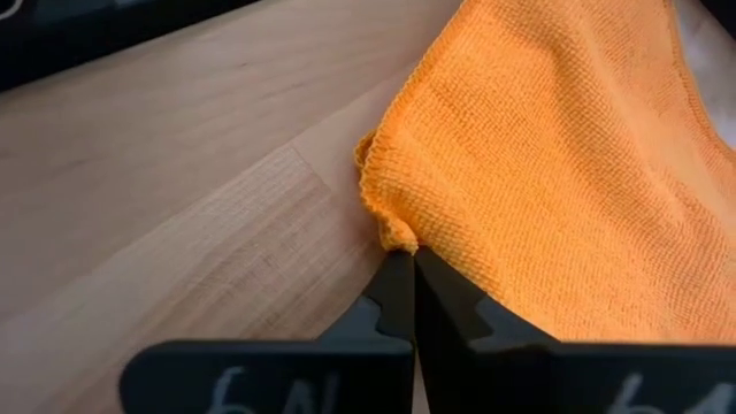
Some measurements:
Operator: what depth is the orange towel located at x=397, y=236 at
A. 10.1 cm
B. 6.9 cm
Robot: A
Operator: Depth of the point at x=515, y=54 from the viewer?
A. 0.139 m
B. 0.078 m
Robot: A
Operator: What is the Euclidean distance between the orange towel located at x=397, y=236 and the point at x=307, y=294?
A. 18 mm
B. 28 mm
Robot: B
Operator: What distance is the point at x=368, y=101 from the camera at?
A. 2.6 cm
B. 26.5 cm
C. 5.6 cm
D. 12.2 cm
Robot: D
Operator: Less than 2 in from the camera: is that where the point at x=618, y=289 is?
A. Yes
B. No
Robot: B
